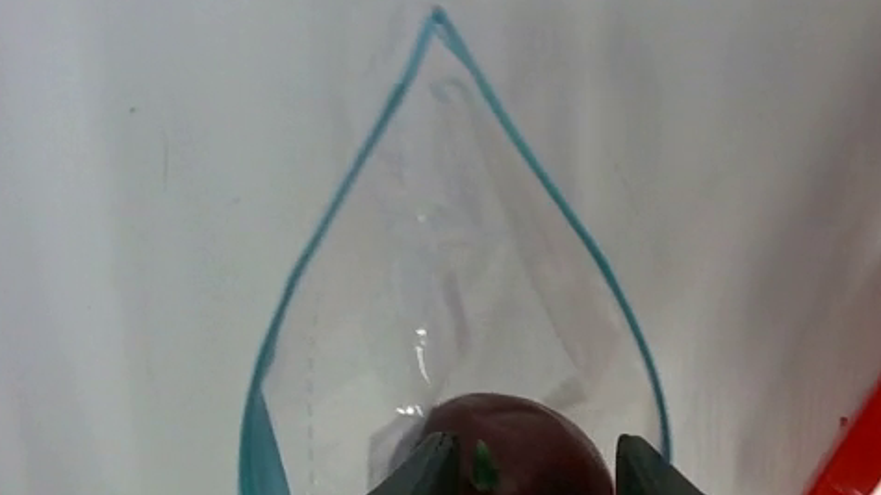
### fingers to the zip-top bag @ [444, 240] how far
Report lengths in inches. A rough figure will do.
approximately 7 in

